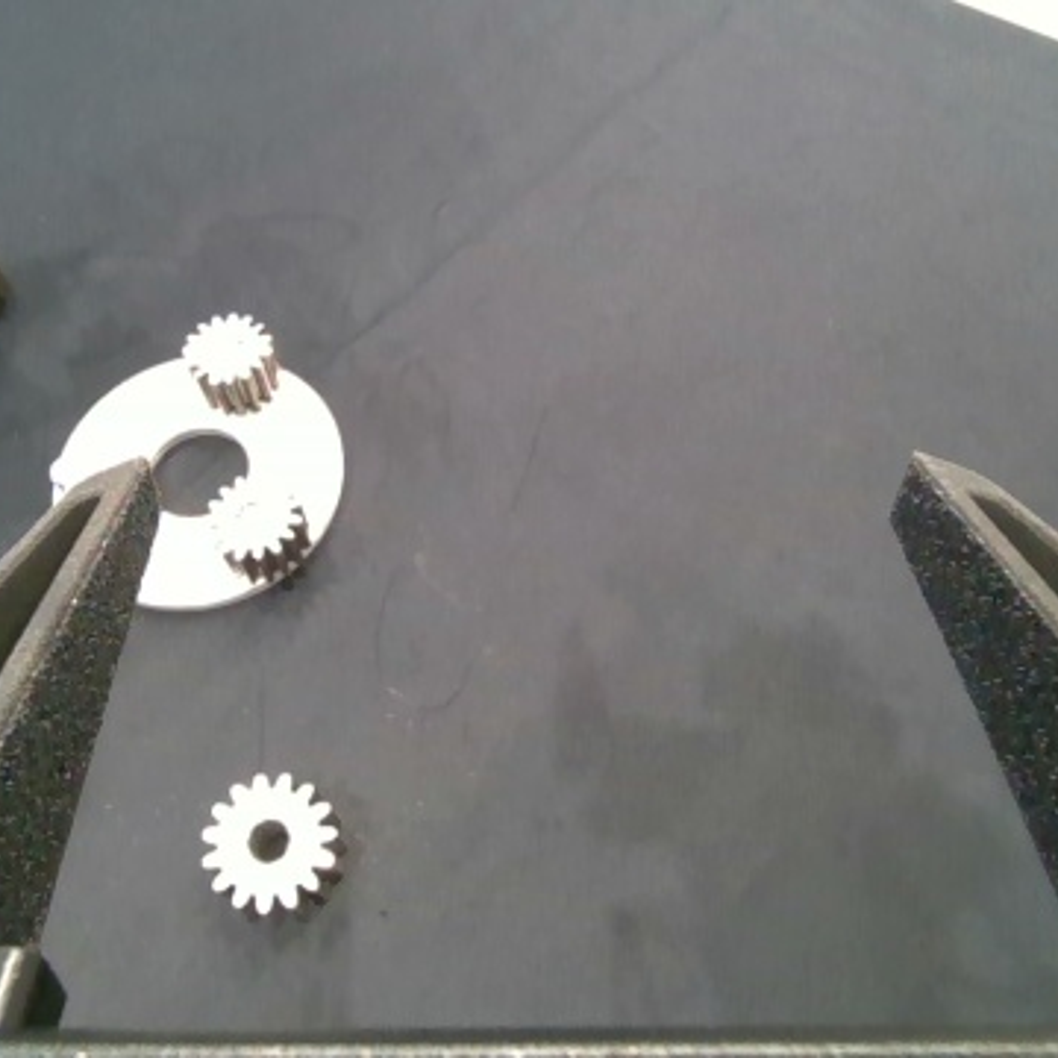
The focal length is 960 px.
**Question:** Width across the small silver short-toothed smaller gear @ x=227, y=351, please.
**Answer:** 1.5in.

**Question:** What is the depth value of the white disc?
**Answer:** 18.8in.

**Question:** What depth would a depth sensor at the camera report for the small silver short-toothed smaller gear @ x=227, y=351?
**Answer:** 17.9in.

